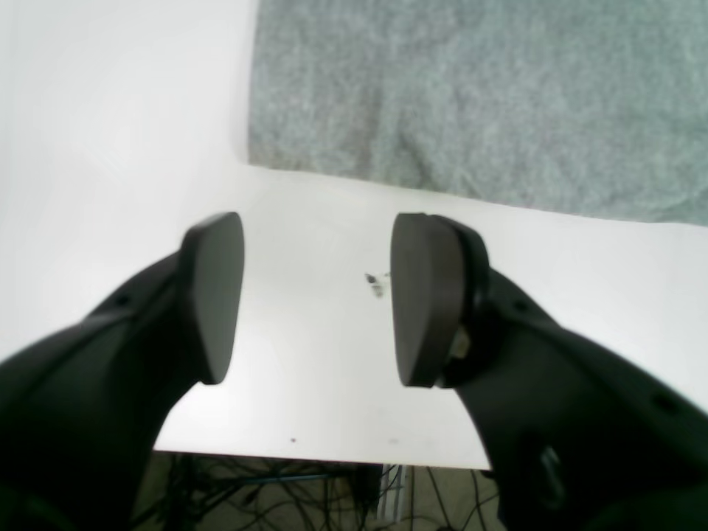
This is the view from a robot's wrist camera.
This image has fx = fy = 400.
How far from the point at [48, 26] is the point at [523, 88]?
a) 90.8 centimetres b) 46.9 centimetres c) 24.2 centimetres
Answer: c
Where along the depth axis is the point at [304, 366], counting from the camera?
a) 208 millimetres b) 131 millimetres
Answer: a
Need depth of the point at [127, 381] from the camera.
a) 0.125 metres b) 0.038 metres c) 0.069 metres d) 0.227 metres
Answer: c
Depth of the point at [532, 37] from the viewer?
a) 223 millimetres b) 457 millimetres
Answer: a
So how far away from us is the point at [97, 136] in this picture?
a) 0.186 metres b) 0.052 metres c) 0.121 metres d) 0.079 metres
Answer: a
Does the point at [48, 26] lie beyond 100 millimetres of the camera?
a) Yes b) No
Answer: a
